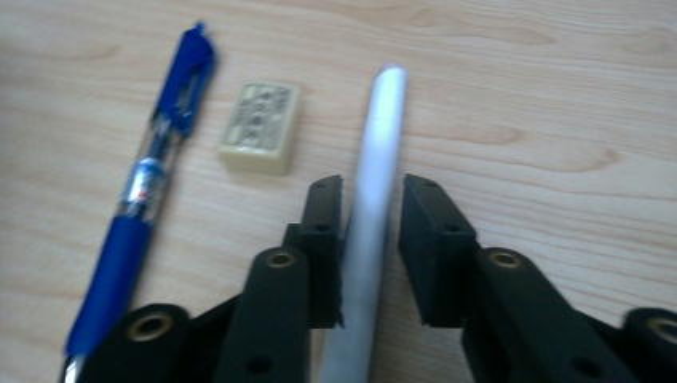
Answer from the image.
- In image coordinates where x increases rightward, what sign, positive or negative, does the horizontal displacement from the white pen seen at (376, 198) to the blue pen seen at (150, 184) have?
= negative
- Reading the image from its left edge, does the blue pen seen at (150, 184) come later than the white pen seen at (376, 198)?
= no
